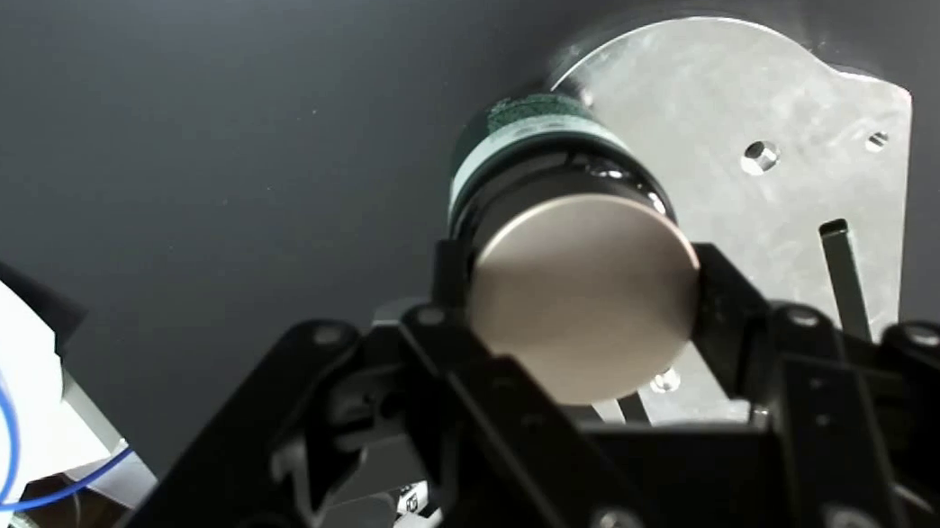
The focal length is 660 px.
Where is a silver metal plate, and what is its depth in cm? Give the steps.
Location: (765, 133)
Edge pixels: (564, 72), (902, 222)
Size in the image = √((902 − 564)² + (222 − 72)²) = 370 px
Actual size ≈ 16.6 cm
Distance = focal length × actual size / size in the image = 660 × 16.6 / 370 = 29.6 cm
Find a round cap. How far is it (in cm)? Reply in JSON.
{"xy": [585, 274], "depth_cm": 15.1}
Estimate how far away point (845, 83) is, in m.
0.265
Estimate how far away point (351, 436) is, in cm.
11.5
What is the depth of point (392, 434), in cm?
11.9
